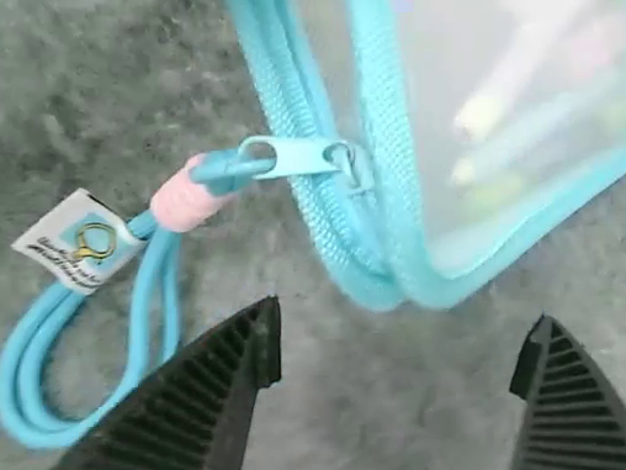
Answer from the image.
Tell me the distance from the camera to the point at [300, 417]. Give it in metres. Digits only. 0.203
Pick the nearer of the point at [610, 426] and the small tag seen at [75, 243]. point at [610, 426]
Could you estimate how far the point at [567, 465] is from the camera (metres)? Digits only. 0.083
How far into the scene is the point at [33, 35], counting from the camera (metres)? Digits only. 0.189
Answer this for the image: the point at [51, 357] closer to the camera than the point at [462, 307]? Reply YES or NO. YES
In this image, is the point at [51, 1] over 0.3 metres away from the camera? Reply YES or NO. NO
